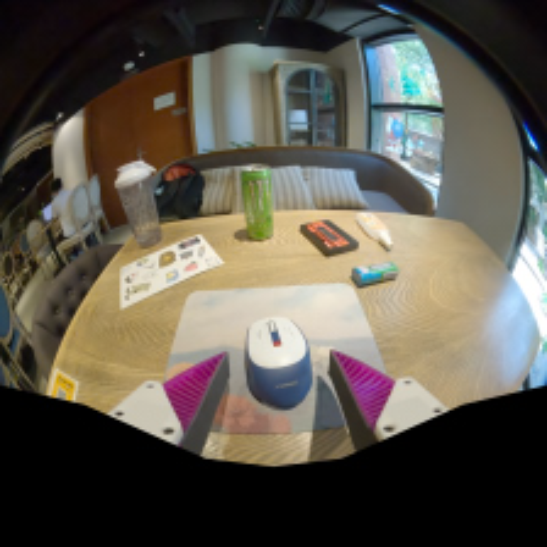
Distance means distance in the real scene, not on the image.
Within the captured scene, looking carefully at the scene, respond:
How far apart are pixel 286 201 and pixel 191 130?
221.7cm

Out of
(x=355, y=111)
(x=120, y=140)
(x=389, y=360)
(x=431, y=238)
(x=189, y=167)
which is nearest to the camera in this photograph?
(x=389, y=360)

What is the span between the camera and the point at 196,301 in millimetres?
320

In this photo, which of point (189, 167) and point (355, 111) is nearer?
point (189, 167)

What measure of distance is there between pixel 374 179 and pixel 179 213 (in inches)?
53.45

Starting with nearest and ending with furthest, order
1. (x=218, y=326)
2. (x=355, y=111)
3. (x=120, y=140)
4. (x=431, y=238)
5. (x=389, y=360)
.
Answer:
(x=389, y=360) → (x=218, y=326) → (x=431, y=238) → (x=355, y=111) → (x=120, y=140)

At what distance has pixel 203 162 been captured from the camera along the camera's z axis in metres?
1.400

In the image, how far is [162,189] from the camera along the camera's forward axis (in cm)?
123.3

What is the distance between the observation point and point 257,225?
0.439 meters

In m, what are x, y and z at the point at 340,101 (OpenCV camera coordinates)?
(0.866, -2.230, 1.977)

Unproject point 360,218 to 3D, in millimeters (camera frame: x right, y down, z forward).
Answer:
(220, -139, 504)

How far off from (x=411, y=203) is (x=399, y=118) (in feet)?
3.918

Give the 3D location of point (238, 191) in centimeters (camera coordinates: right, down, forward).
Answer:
(-20.6, -46.7, 115.5)

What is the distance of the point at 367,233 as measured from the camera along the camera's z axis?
46.2 centimetres

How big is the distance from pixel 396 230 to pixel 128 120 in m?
3.590

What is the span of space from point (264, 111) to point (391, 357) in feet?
9.889

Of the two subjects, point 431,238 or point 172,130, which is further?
point 172,130

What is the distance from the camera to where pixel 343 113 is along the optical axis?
205.9 cm

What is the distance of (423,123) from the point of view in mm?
1099

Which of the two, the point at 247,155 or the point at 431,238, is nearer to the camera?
the point at 431,238

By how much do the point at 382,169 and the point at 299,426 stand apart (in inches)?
65.87

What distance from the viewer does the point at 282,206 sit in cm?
112.7

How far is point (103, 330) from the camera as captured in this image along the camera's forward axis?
26.7 cm
